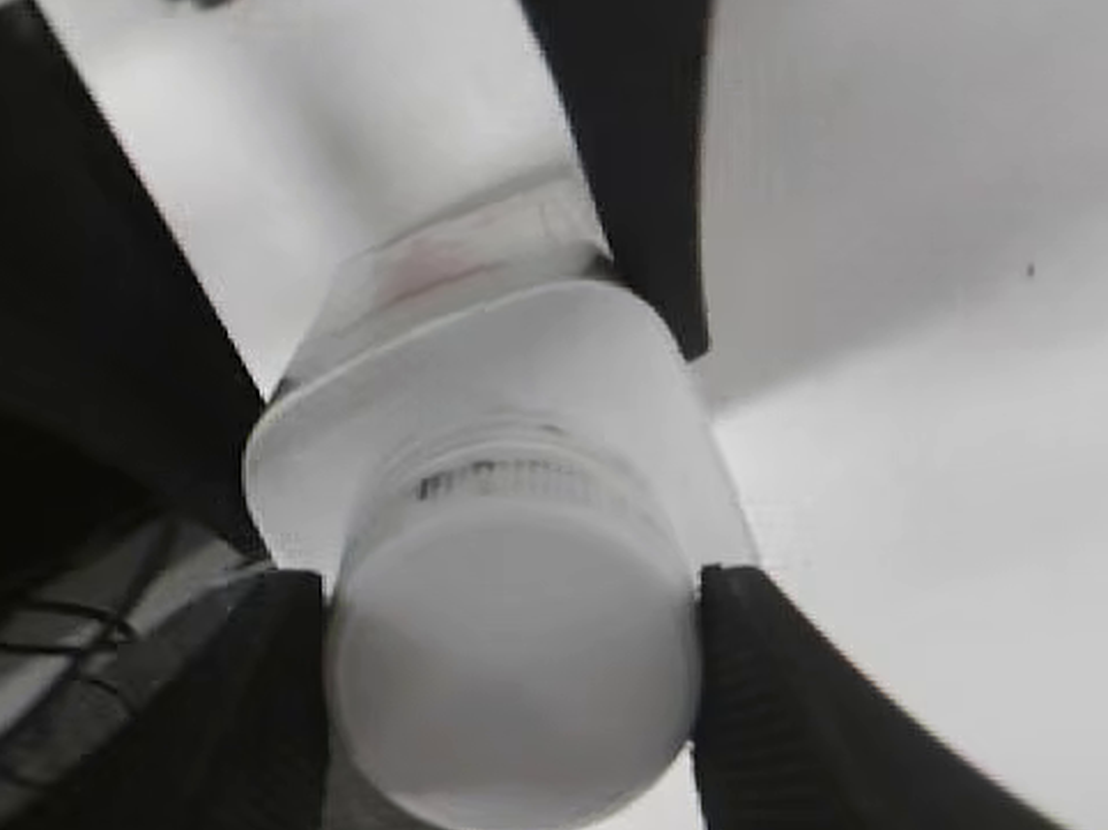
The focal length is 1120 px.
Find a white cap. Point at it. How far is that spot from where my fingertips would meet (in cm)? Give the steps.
Where the fingertips would meet: at (516, 654), depth ≈ 12.1 cm
White cap: at (513, 667), depth ≈ 11.4 cm
Ahead = object depth − fingertip depth = 11.4 − 12.1 = -0.7 cm
Right of the fingertips ≈ 0.0 cm
Down from the fingertips ≈ 0.0 cm
Straight-line distance = √(ahead² + right² + down²) = √((-0.7)² + 0.0² + 0.0²) = 0.7 cm
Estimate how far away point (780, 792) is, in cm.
8.9
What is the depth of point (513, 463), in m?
0.118
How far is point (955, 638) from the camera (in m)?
0.252
